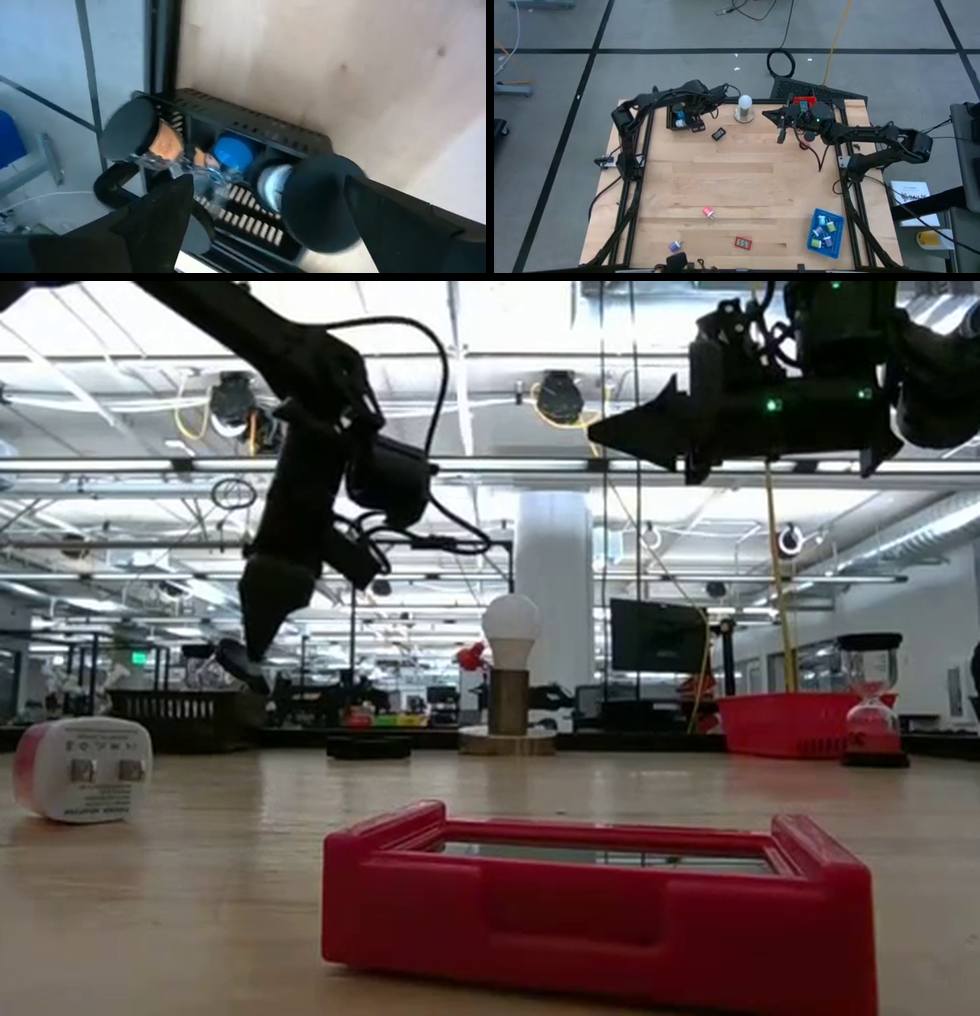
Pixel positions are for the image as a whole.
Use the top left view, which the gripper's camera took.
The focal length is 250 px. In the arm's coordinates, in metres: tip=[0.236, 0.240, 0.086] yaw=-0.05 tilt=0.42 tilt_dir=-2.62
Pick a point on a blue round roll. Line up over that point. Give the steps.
Blue round roll: at (232, 152)
Where the gripper would land: (302, 102)
Offset right in the image ≈ -0.041 m
Offset up in the image ≈ -0.028 m
Image right, in the arm's axes = (cos(yaw), sin(yaw)) = (cos(-0.05), sin(-0.05)) = (0.999, -0.050)
Image up, in the arm's axes = (-sin(yaw), cos(yaw)) = (0.050, 0.999)
Move = offset right * image right + offset up * image up = -0.041 * (0.999, -0.050) + (-0.028) * (0.050, 0.999) = (-0.042, -0.026) m
Target = tip + move = (0.236, 0.240) + (-0.042, -0.026) = (0.194, 0.214) m
Distance to move = sqrt((-0.042)^2 + (-0.026)^2) = 0.049 m
Lined up to begin with (within 0.02 m)? 0.049 >= 0.02, so no
